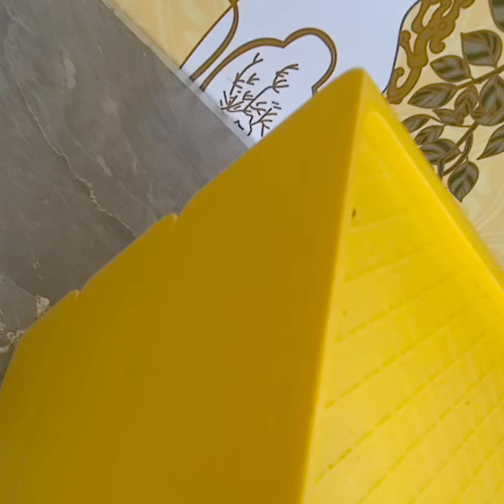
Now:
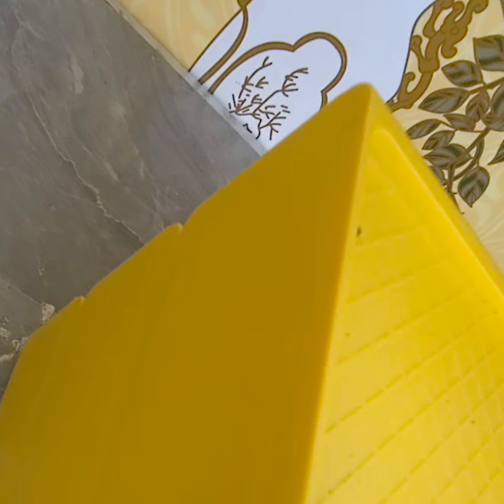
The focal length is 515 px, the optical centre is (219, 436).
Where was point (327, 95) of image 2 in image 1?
[317, 89]
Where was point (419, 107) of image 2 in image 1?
[408, 102]
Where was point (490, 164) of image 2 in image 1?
[479, 159]
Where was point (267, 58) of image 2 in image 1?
[258, 54]
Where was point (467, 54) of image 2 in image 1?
[455, 49]
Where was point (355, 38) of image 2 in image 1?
[344, 35]
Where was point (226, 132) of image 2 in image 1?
[218, 128]
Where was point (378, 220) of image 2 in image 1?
[371, 195]
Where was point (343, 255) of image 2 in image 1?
[338, 224]
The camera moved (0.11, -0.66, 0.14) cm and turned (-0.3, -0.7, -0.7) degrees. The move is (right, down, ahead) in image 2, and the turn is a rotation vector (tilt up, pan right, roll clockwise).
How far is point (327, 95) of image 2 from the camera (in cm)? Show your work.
Match in image 1: (317, 89)
Lens distortion: small, but non-square pixels can throw off triangulation
Depth ≈ 41.1 cm
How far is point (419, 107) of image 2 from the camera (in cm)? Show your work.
Match in image 1: (408, 102)
Lens distortion: small, but non-square pixels can throw off triangulation
Depth ≈ 40.4 cm
